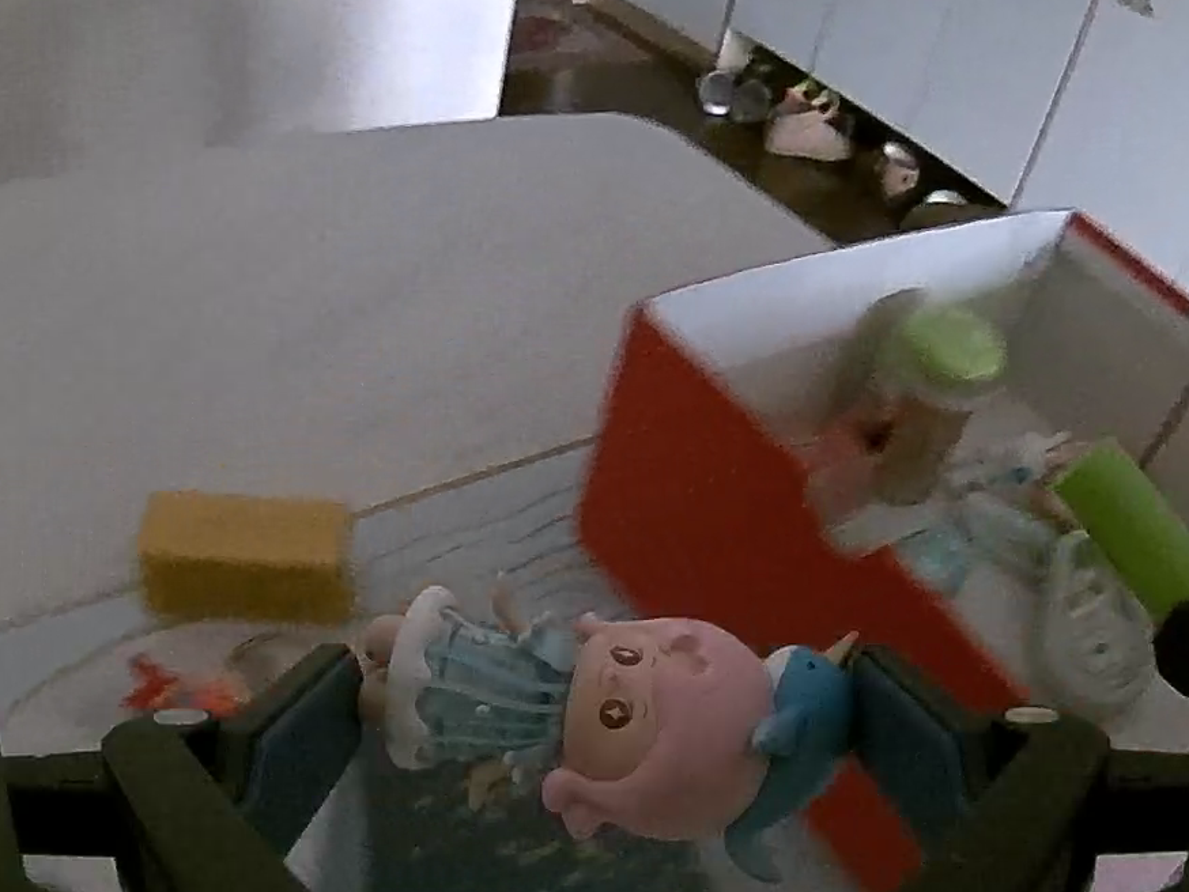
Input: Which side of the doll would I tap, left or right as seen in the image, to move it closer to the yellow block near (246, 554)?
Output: right
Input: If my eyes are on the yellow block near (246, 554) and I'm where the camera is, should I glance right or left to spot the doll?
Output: right
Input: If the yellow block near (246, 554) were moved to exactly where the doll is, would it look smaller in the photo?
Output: no
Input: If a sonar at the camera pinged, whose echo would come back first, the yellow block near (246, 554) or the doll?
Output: the doll
